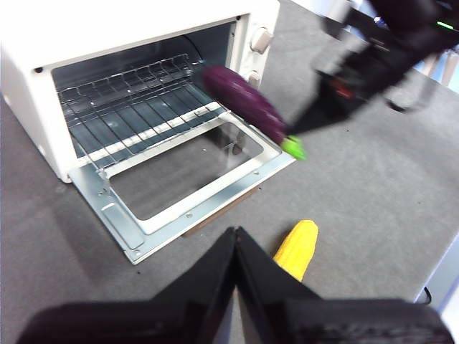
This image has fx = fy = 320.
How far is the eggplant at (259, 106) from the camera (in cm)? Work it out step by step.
Physical size: about 3.1 cm
Edge pixels: (248, 121), (265, 99)
Apparent size = sqrt((265 - 248)^2 + (121 - 99)^2) = 28 px
Depth = focal length * physical size / apparent size = 320 * 3.1 / 28 = 35.4 cm
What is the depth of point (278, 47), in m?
0.821
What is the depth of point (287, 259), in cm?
39.6
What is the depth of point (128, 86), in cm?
57.6
